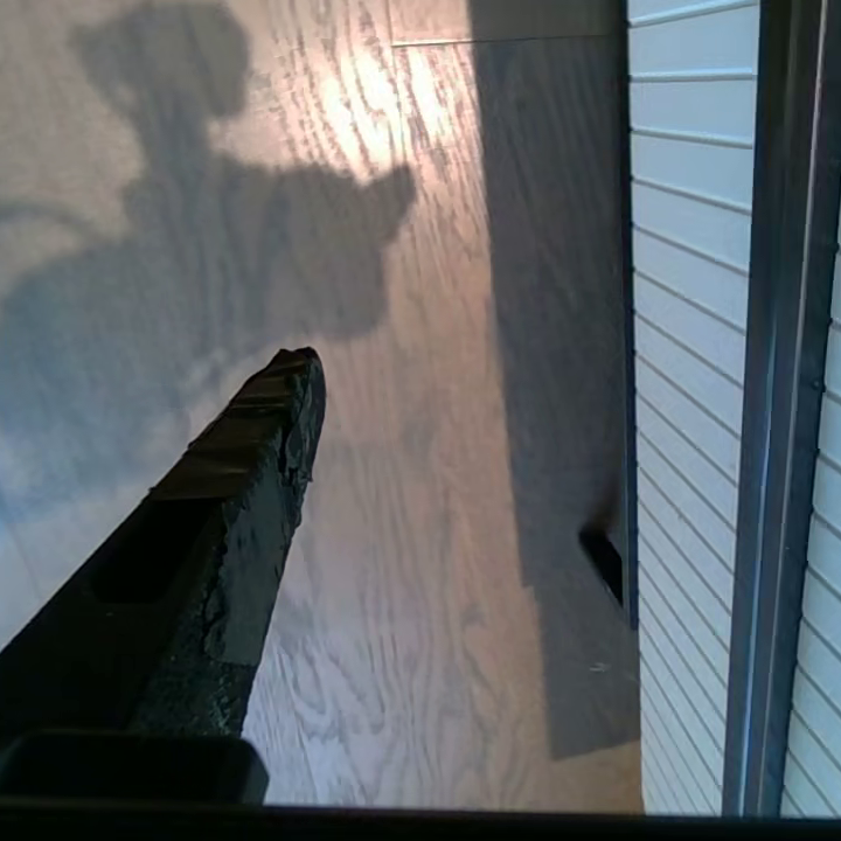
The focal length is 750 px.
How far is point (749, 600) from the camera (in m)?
0.263
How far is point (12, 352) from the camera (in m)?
0.411
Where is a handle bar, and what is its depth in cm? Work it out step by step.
Pixel: (784, 349)
Edges: (743, 405), (820, 409)
Size in pixels = √((820 − 743)² + (409 − 405)²) = 77 px
Real size ≈ 2.4 cm
Distance from the camera = focal length × real size / size in pixels = 750 × 2.4 / 77 = 23.4 cm
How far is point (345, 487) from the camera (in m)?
0.496
